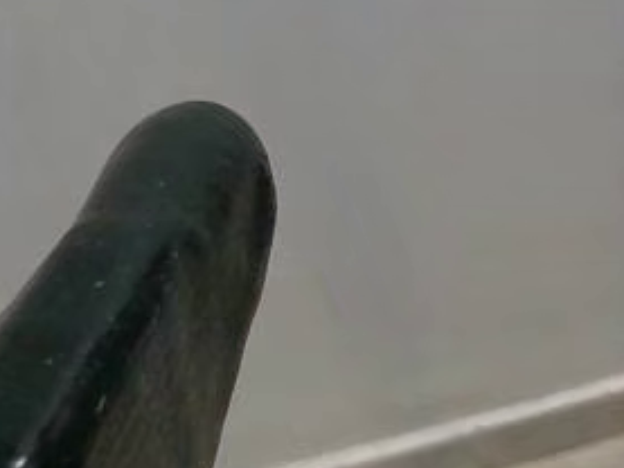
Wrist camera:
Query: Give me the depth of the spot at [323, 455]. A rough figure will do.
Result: 96 centimetres
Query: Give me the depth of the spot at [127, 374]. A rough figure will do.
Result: 7 centimetres
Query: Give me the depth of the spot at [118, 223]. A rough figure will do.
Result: 8 centimetres
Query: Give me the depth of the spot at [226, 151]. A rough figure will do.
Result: 10 centimetres
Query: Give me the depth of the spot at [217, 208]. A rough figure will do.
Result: 9 centimetres
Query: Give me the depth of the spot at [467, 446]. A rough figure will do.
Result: 96 centimetres
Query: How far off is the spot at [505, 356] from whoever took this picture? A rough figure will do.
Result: 90 centimetres
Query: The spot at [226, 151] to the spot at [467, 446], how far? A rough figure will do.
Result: 91 centimetres
